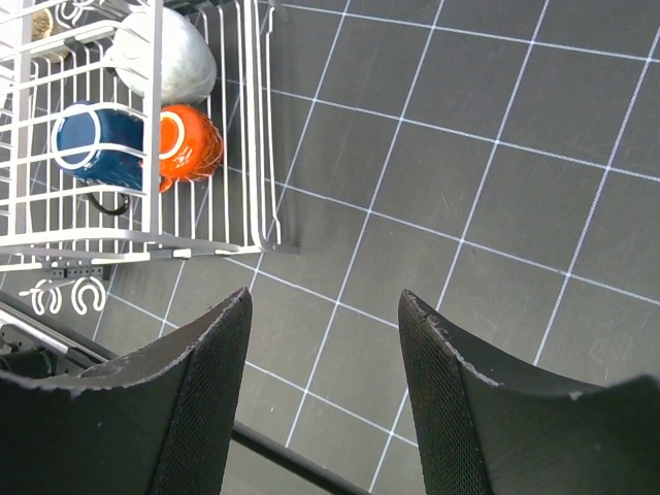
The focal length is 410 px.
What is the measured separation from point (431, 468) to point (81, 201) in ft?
2.082

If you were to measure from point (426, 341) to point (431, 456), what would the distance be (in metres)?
0.028

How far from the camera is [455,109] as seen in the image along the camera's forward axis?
43.1cm

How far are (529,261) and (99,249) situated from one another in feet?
1.692

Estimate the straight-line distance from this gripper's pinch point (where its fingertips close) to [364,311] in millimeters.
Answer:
304

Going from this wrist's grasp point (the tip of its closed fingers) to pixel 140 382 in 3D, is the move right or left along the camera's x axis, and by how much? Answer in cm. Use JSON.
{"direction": "left", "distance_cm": 2.7}

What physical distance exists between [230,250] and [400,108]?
0.796 ft

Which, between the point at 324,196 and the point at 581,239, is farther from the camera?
the point at 324,196

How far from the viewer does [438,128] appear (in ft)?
1.427

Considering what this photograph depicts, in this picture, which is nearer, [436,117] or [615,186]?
[615,186]

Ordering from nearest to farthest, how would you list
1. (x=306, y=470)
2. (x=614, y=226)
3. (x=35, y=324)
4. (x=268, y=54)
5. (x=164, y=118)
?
1. (x=614, y=226)
2. (x=164, y=118)
3. (x=306, y=470)
4. (x=268, y=54)
5. (x=35, y=324)

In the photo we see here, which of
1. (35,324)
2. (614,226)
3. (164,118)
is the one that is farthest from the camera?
(35,324)

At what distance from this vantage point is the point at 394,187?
0.445 m

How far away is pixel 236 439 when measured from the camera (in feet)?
1.593

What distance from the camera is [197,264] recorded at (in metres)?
0.518

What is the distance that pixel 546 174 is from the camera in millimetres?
399

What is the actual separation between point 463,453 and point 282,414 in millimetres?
430

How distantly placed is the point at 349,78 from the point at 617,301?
0.363 m

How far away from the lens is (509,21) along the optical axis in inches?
16.53

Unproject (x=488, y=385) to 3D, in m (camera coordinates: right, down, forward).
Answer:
(0.025, 0.022, 0.065)

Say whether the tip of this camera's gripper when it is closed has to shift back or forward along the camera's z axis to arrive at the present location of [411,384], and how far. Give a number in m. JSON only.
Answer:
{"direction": "back", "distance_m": 0.028}

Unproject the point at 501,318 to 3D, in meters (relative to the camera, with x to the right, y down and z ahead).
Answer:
(0.170, 0.071, 0.403)

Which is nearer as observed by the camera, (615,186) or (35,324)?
(615,186)

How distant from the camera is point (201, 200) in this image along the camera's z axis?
0.519 m

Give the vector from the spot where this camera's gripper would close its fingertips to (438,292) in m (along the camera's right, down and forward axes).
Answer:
(0.115, 0.029, 0.274)

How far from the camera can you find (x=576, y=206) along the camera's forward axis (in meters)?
0.388

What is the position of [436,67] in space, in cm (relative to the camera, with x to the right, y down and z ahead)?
(11.5, -19.7, 44.0)
